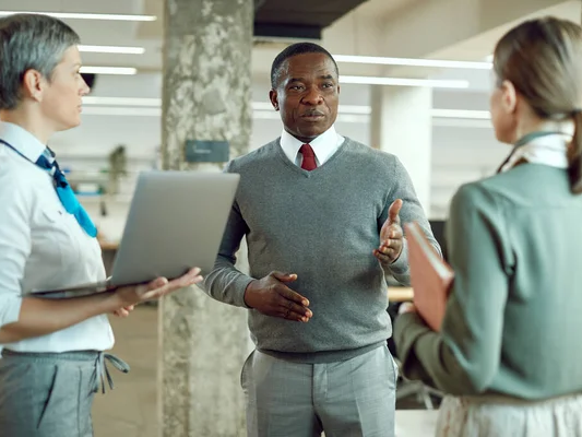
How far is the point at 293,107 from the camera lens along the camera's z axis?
2281 millimetres

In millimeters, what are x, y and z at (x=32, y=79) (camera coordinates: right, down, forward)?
(-542, -292, 1668)

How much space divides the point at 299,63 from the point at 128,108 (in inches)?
463

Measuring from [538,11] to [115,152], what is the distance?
8.92m

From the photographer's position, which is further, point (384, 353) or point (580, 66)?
point (384, 353)

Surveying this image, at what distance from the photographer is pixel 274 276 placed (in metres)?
2.05

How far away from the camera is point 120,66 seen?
11036mm

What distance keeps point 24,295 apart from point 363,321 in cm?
92

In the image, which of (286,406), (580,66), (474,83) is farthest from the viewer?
(474,83)

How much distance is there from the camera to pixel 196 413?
415 cm

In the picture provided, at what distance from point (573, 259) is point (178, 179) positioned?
767mm

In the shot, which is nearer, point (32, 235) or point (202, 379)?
point (32, 235)

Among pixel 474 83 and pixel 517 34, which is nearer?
pixel 517 34

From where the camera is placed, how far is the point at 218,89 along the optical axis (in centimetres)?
410

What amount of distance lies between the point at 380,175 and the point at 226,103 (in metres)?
2.01

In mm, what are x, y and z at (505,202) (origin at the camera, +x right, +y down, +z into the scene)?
(346, -26, 1287)

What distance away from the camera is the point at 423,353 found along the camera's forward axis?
1370 millimetres

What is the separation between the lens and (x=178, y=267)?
5.71ft

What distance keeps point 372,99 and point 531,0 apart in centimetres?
447

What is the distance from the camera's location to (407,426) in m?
4.25

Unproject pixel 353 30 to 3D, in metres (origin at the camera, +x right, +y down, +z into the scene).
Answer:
(0.78, -2.36, 9.97)

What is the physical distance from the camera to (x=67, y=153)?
13.7m

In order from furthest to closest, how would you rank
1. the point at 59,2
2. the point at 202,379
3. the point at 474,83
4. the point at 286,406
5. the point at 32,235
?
the point at 474,83 → the point at 59,2 → the point at 202,379 → the point at 286,406 → the point at 32,235
